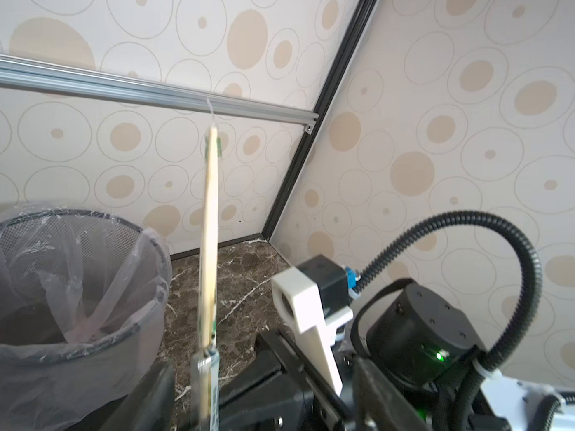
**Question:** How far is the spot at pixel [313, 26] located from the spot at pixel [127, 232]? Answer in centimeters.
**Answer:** 61.9 centimeters

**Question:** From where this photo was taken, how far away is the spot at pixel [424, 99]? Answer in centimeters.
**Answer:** 70.2 centimeters

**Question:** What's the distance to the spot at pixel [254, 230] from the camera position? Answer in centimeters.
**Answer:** 103.7 centimeters

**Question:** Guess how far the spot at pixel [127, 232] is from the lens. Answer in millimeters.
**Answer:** 421 millimeters

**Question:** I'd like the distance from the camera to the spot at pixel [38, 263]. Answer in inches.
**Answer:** 15.0 inches

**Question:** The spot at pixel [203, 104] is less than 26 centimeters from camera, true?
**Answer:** no

